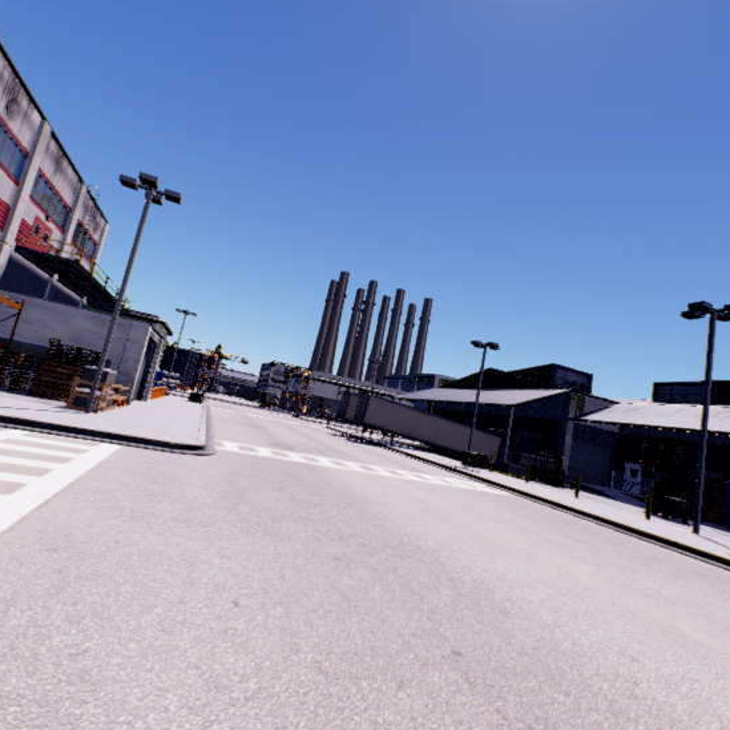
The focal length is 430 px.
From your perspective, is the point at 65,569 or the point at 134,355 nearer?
the point at 65,569

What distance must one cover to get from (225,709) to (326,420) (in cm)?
7755

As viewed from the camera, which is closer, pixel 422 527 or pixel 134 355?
pixel 422 527

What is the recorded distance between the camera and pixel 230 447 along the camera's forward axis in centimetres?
1757

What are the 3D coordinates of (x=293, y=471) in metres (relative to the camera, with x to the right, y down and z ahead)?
(-2.49, 3.67, 14.71)

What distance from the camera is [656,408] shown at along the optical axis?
115 feet

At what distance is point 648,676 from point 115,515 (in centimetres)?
753

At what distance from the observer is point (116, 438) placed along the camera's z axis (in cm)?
1322

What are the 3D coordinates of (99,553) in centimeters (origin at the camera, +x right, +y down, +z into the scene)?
(-329, 233, 524)

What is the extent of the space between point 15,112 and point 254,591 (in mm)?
27377

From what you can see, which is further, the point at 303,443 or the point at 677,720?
the point at 303,443

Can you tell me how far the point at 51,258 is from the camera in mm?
25386

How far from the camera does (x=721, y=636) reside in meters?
7.04

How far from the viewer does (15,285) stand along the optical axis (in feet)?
83.0

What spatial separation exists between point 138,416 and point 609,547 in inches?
754

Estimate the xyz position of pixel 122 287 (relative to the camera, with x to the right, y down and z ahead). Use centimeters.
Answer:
(-1010, -320, 1743)

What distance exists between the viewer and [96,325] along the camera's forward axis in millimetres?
24105

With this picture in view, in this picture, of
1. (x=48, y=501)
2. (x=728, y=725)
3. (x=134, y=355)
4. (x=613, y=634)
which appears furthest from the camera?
(x=134, y=355)

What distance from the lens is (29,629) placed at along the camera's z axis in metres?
3.56

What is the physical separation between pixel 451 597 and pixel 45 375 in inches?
904

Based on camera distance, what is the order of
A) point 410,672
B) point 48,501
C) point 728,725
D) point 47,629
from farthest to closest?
1. point 48,501
2. point 728,725
3. point 410,672
4. point 47,629

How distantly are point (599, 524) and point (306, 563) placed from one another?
14.9 meters

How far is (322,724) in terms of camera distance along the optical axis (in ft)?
10.6
